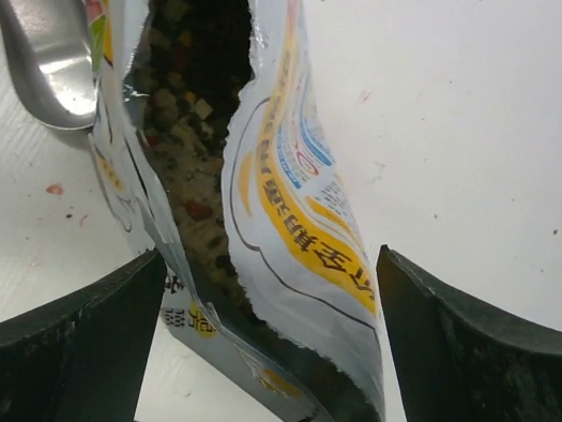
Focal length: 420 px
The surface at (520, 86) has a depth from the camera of 52.1 centimetres.
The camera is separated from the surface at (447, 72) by 48.8 centimetres.
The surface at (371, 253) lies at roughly 45.7 centimetres from the camera.
